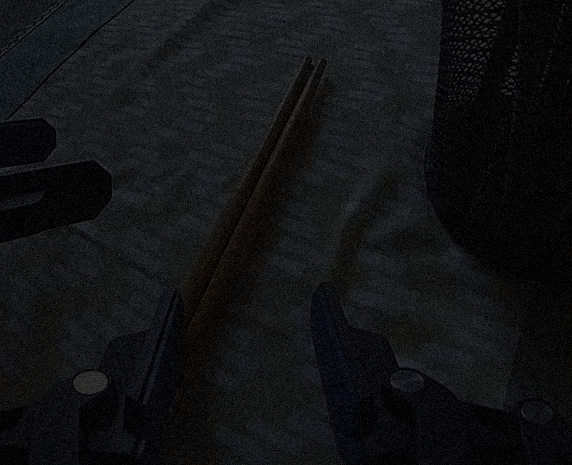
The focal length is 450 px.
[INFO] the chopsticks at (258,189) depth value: 6 inches
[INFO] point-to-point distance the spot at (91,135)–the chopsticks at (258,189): 4 inches
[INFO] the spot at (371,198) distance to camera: 6 inches
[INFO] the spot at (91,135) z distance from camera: 8 inches
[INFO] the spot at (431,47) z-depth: 7 inches
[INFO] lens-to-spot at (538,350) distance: 4 inches
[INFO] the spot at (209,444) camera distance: 4 inches
